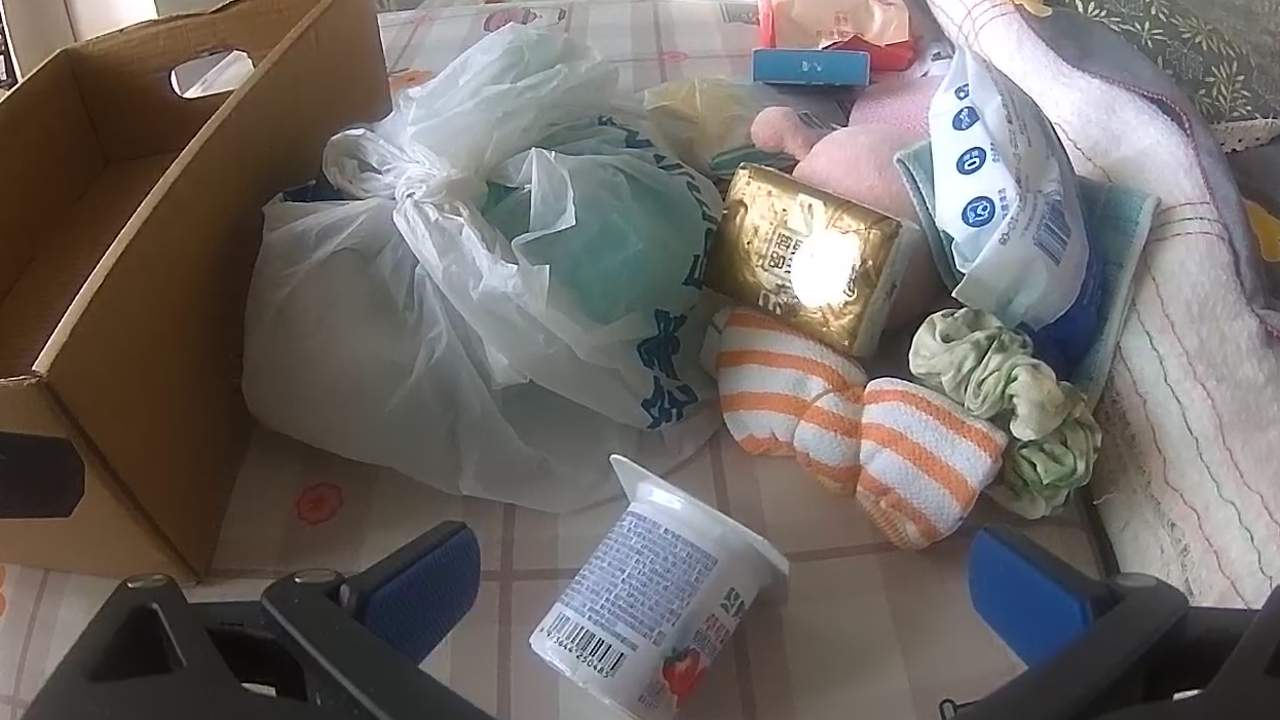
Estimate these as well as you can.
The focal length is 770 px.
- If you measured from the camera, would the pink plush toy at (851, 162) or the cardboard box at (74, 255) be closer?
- From the camera's viewpoint, the closer of the pink plush toy at (851, 162) and the cardboard box at (74, 255) is the pink plush toy.
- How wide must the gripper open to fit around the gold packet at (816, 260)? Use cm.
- A grasp on the gold packet at (816, 260) requires a jaw opening of about 5.1 centimetres.
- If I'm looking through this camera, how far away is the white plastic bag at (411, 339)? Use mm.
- The white plastic bag at (411, 339) sits 260 millimetres from the camera.
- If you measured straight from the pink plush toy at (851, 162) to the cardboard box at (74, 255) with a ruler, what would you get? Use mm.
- The distance separating the pink plush toy at (851, 162) and the cardboard box at (74, 255) is roughly 509 millimetres.
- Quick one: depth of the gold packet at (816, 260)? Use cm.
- Seen from the camera, the gold packet at (816, 260) lies at a depth of 28.6 centimetres.
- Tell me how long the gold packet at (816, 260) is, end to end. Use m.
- The longest measurement of the gold packet at (816, 260) is around 0.076 metres.
